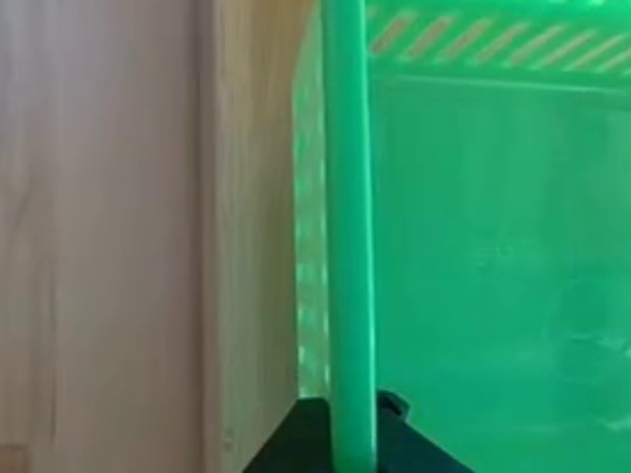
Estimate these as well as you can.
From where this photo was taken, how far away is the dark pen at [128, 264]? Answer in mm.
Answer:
no dark pen visible
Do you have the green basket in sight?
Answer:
yes
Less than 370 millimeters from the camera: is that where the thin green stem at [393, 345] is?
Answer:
not in the image
